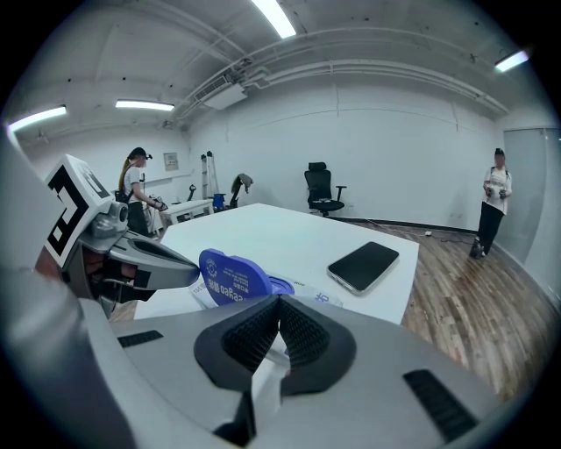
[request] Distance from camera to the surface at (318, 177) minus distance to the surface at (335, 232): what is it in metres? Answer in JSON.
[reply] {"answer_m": 1.84}
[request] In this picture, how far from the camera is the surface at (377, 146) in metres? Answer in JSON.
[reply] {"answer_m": 1.75}
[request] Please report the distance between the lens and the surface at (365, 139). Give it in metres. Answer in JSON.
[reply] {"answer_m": 1.78}
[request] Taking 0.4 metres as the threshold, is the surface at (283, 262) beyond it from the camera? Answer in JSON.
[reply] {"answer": false}
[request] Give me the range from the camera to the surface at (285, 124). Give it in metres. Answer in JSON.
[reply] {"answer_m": 2.17}
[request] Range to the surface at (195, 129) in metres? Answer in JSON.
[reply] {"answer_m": 2.90}
